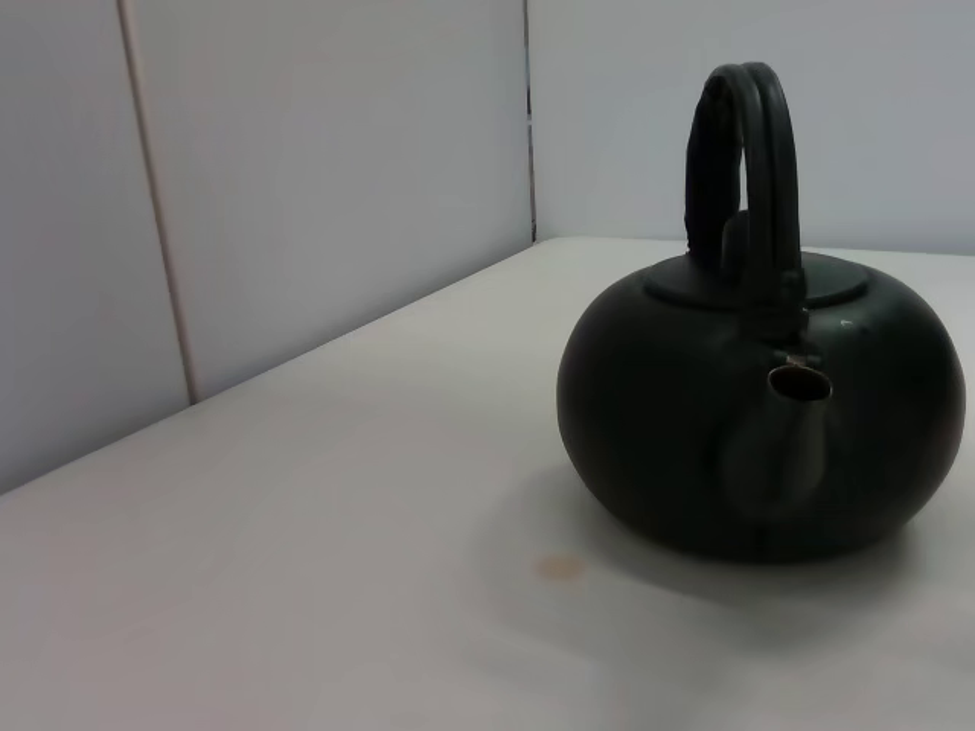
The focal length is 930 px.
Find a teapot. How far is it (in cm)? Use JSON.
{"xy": [706, 430], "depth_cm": 27.3}
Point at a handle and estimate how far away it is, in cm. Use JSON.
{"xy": [742, 110], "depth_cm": 27.0}
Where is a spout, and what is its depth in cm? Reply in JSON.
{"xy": [773, 453], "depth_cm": 24.7}
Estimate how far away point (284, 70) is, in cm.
52.3
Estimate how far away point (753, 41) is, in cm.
68.9
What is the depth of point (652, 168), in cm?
76.0
